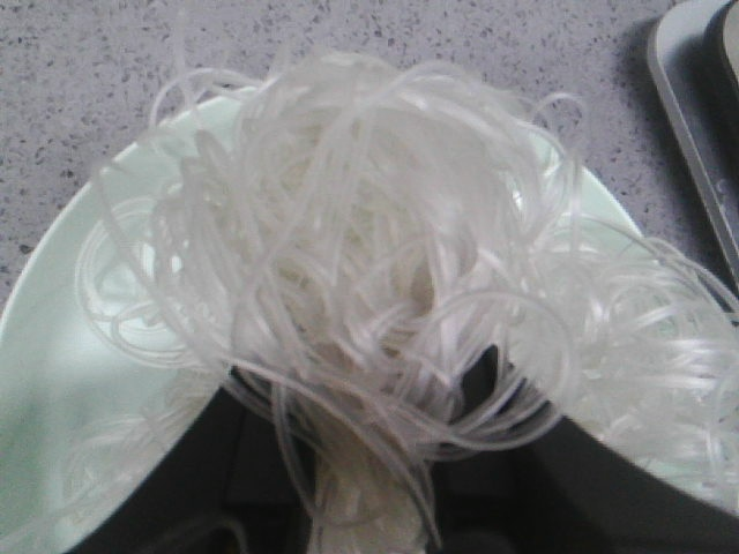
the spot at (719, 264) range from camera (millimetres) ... 186
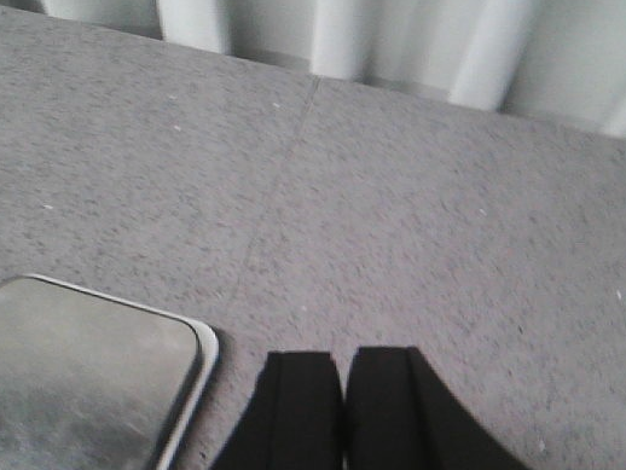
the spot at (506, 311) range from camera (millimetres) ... 422
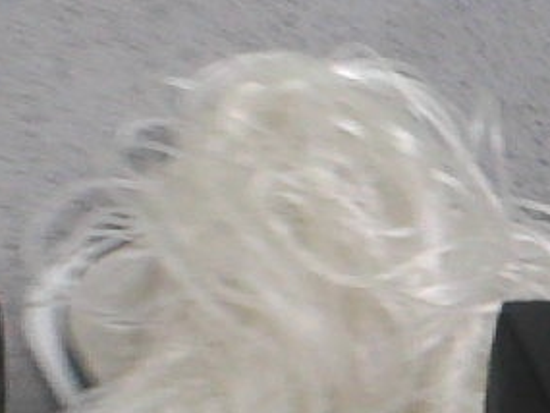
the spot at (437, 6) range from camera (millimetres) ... 388
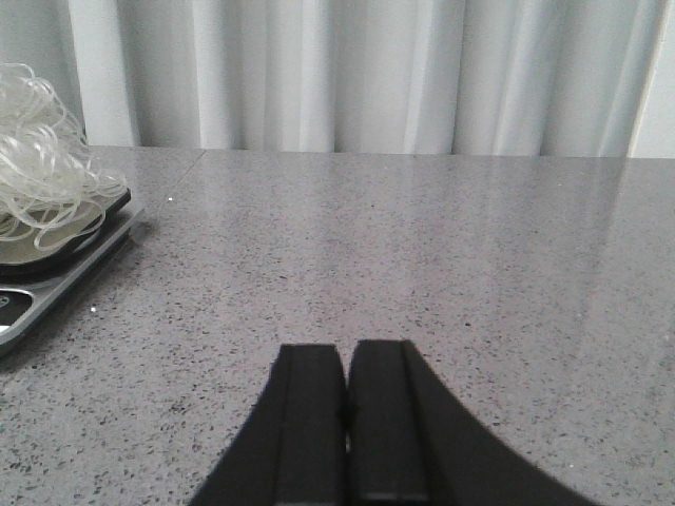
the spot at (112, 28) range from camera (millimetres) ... 620
